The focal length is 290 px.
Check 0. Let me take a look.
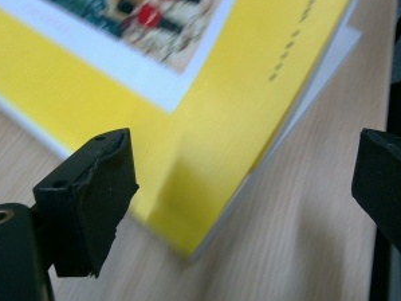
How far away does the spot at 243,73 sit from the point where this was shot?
~11.5 cm
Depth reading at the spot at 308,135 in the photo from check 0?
~13.5 cm
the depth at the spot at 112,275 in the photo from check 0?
~11.6 cm
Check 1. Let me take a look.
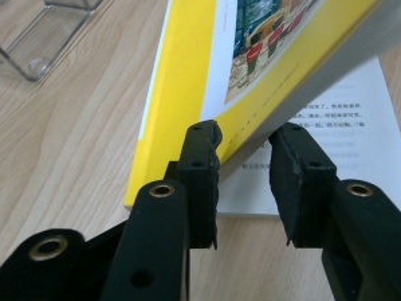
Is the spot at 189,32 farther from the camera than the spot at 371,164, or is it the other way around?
the spot at 189,32
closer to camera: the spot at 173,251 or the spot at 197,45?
the spot at 173,251
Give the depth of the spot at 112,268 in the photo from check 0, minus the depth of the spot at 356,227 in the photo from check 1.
5.8 cm
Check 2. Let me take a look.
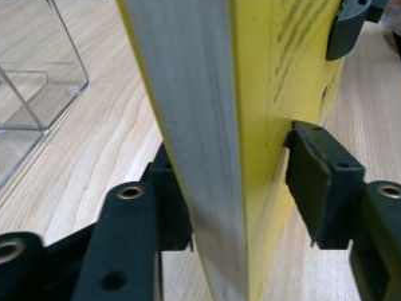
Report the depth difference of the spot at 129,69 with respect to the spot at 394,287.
~26.6 cm
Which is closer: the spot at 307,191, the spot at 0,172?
the spot at 307,191
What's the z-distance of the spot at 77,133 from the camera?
~25.5 cm
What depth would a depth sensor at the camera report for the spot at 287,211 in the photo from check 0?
~11.9 cm
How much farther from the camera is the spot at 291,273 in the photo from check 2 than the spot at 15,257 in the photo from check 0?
9.5 cm
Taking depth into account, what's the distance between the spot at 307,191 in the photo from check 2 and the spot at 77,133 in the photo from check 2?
~22.0 cm
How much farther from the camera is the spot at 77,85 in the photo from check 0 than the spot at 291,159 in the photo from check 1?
5.8 cm
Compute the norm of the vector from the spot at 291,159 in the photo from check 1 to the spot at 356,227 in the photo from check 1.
~2.9 cm
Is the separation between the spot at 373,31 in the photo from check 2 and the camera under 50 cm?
yes
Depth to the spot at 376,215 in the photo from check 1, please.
~6.1 cm
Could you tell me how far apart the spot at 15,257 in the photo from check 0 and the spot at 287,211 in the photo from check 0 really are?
~9.5 cm
